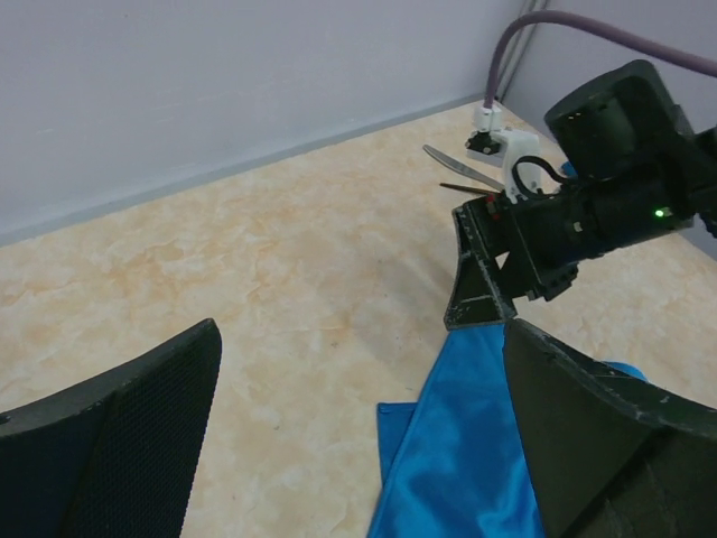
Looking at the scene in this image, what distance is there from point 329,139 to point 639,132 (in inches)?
18.20

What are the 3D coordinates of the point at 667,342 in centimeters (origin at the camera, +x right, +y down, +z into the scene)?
(36.5, 8.7, 56.5)

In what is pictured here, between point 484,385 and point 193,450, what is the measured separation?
0.399 metres

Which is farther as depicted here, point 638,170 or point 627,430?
point 638,170

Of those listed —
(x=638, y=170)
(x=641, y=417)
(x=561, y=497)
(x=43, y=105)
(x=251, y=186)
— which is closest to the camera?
(x=641, y=417)

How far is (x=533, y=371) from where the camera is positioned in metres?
0.122

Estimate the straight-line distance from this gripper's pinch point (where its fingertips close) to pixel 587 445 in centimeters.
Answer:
7.3

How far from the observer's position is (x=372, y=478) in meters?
0.401

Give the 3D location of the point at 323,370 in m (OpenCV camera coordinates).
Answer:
(-0.033, 0.095, 0.456)

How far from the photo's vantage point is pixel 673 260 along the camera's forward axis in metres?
0.667

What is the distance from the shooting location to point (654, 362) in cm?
54.0

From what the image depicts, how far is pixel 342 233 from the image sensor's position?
579 millimetres

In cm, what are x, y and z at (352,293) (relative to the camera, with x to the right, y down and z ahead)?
(-0.7, 2.6, 52.4)

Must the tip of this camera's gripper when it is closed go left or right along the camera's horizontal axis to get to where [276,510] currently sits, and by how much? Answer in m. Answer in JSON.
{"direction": "left", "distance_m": 0.065}

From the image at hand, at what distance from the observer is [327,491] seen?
0.388 metres

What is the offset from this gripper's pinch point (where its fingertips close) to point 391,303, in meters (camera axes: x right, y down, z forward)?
(0.035, 0.018, 0.375)

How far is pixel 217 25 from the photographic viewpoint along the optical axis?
19.53 inches

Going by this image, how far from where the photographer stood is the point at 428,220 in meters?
0.623

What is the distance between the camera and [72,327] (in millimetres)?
437

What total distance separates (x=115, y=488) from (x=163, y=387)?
0.024 m

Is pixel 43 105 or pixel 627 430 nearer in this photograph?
pixel 627 430

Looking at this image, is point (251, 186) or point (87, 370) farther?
point (251, 186)

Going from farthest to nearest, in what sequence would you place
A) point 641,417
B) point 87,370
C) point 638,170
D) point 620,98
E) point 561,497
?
point 87,370 → point 638,170 → point 620,98 → point 561,497 → point 641,417

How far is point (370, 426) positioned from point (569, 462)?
34.6cm

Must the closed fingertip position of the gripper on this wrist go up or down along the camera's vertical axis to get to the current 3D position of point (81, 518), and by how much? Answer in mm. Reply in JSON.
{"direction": "down", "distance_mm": 20}

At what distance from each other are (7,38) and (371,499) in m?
0.478

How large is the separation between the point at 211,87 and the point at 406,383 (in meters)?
0.383
